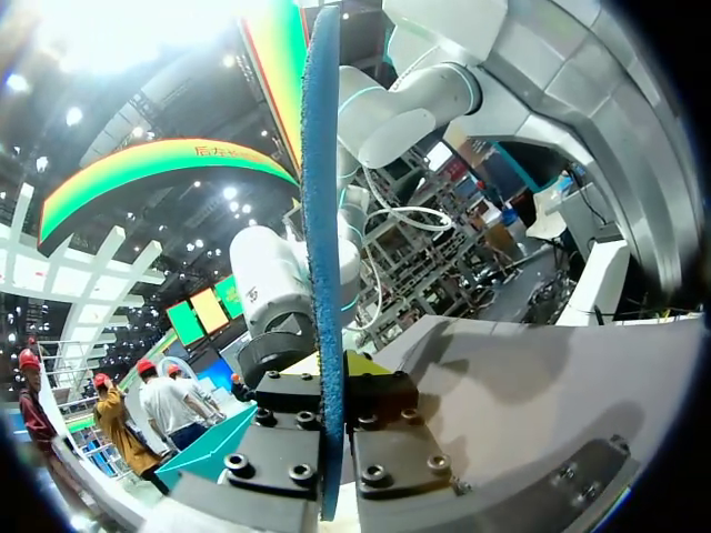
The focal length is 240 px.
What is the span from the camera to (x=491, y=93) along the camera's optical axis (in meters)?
0.299

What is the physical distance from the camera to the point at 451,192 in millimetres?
2475

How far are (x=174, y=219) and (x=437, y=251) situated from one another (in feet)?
19.111

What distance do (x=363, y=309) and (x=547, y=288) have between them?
1818 mm

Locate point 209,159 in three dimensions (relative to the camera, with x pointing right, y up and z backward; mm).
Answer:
(-2708, 2093, -3732)

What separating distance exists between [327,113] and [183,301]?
8.437 meters

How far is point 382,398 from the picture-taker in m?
0.070

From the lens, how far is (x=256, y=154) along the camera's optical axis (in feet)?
15.059

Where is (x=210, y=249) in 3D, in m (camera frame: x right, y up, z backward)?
(-4.111, 0.484, -6.266)

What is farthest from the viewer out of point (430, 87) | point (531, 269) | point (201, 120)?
point (201, 120)

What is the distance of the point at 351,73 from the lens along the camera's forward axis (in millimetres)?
286

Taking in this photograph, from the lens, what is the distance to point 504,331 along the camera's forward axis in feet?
1.188

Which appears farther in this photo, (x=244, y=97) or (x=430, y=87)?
(x=244, y=97)

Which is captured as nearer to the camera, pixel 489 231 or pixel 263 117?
pixel 489 231

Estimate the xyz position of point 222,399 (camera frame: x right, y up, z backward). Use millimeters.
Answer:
(-3316, -3588, -4916)

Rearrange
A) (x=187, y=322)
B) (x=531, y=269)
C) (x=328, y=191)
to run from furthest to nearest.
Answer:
(x=187, y=322) → (x=531, y=269) → (x=328, y=191)

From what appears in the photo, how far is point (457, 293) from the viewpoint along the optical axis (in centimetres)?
233.7

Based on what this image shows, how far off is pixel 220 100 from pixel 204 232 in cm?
364.8

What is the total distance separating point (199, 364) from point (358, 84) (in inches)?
311.94

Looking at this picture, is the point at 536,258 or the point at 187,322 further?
the point at 187,322

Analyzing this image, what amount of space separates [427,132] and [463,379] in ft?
1.405

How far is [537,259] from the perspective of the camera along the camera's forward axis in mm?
1978

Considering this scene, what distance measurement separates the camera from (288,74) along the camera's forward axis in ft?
10.789
